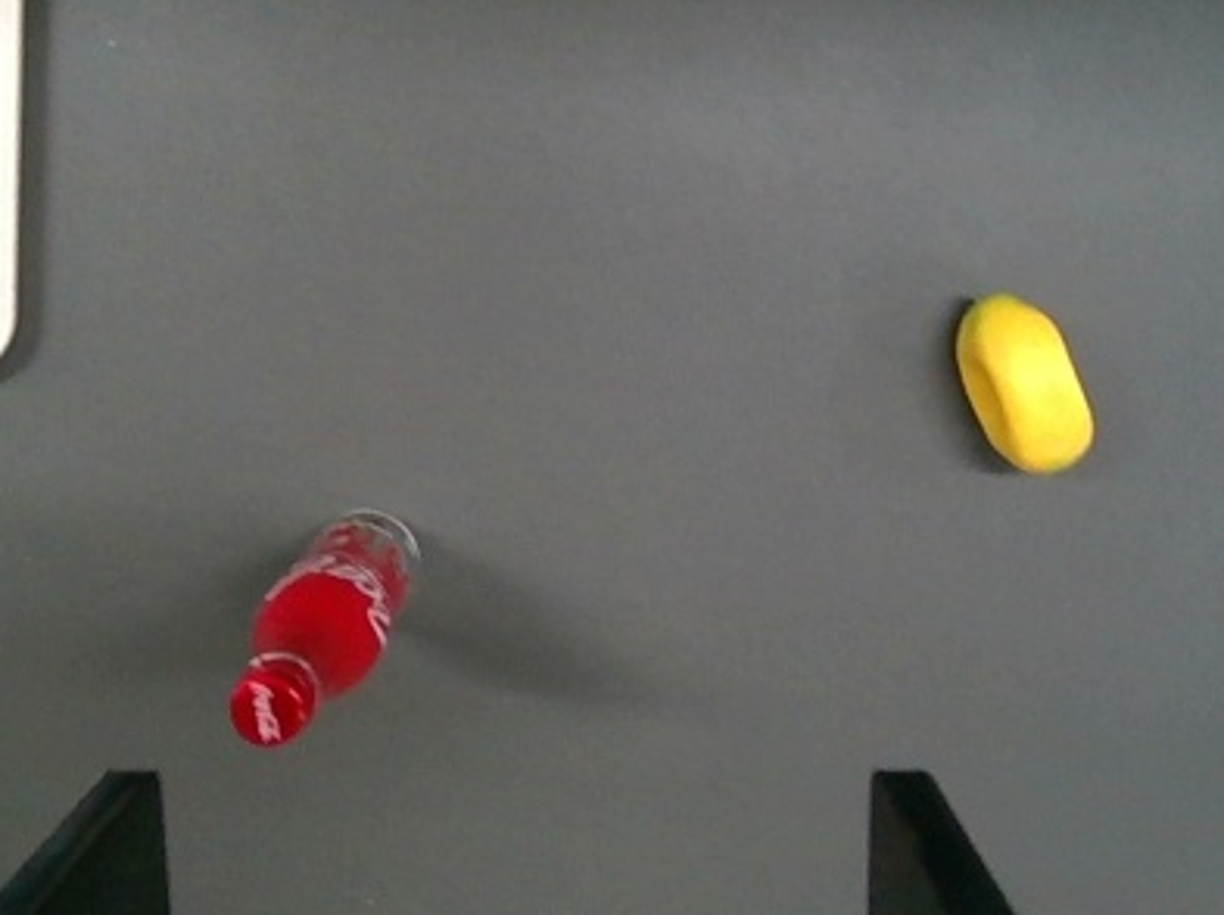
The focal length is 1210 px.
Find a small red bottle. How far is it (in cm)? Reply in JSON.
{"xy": [331, 608], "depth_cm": 47.6}
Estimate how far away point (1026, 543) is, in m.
0.601
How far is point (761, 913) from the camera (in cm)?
62.8
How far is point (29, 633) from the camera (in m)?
0.608
